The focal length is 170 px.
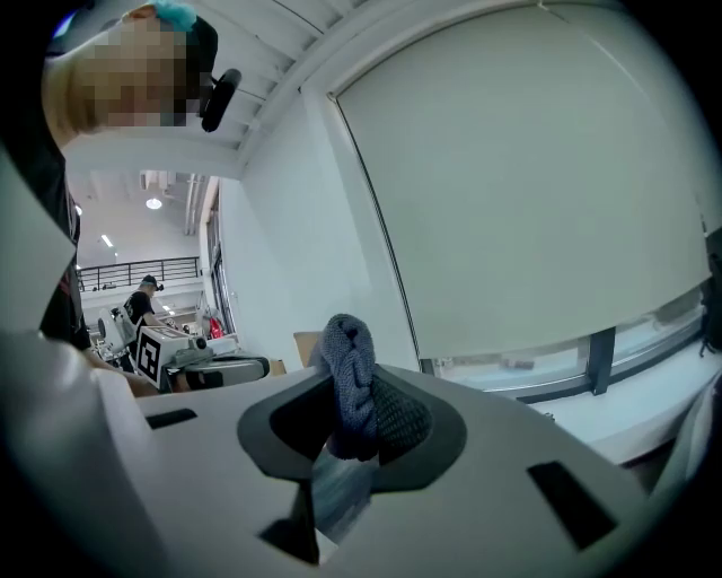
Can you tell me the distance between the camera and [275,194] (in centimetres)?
105.3

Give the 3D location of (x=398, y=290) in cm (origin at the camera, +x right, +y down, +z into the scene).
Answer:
(19.7, 3.6, 81.5)

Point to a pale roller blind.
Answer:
[530,191]

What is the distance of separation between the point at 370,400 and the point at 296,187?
110.6 cm

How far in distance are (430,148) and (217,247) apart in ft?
14.414

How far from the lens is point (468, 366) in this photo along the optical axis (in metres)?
0.996

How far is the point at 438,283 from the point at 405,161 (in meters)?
0.610

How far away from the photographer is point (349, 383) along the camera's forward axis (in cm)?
8.8

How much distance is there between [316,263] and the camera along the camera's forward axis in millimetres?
857

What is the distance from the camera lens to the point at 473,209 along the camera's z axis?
58.2 centimetres

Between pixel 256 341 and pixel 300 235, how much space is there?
4.394 feet

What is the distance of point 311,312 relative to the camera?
923mm

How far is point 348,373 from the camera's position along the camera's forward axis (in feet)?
0.294

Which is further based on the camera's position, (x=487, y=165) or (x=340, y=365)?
(x=487, y=165)

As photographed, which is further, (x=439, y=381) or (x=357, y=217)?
(x=357, y=217)

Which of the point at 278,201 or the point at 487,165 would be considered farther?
the point at 278,201

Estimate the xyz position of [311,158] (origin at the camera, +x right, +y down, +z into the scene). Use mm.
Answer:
(-258, -695, 806)

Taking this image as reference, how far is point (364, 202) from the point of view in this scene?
2.616 feet
